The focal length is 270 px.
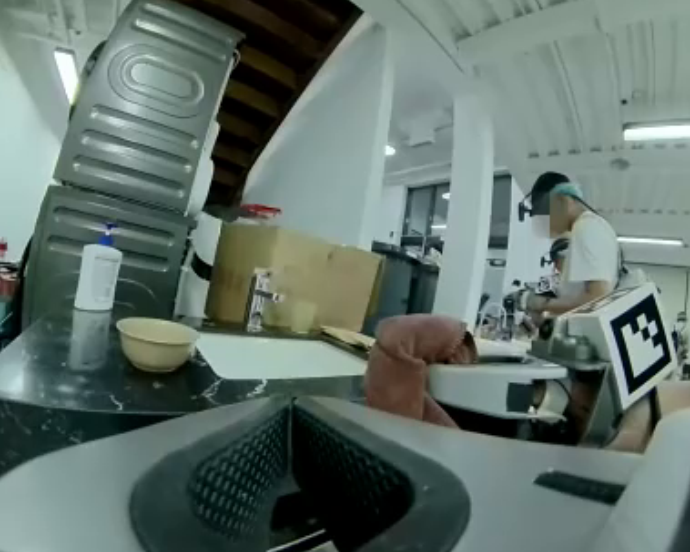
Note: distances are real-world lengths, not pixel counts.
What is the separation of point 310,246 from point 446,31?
1.919 meters

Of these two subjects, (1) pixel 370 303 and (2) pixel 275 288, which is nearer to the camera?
(2) pixel 275 288

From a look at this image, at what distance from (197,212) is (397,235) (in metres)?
4.094

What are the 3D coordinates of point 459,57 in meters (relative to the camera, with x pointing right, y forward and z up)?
(0.900, 1.661, 1.544)

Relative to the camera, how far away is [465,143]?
196.9 cm

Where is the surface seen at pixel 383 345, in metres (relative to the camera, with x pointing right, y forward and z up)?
(0.030, 0.212, -0.053)

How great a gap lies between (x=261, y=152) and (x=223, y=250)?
145.8 centimetres

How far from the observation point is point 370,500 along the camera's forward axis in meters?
0.067

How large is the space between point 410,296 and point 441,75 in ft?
5.479

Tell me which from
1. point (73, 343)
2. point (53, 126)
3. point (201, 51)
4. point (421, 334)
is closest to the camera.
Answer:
point (421, 334)

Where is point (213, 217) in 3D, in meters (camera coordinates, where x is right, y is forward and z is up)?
(-0.782, 1.508, 0.357)

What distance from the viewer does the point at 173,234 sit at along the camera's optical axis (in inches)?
32.67

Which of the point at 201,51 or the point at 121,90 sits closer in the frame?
the point at 121,90

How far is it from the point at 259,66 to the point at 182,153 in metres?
1.307

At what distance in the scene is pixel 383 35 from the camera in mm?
1485

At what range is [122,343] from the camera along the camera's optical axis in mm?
272

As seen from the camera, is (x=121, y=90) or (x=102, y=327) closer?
(x=102, y=327)

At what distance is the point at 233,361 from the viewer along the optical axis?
447 millimetres

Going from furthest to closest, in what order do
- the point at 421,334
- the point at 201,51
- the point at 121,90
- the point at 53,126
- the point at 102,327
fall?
the point at 53,126 > the point at 201,51 > the point at 121,90 > the point at 102,327 > the point at 421,334

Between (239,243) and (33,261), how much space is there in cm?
73.6

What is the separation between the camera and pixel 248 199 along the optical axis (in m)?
2.575

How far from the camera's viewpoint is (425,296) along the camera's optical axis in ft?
7.184

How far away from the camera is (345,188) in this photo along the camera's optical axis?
154.5 centimetres
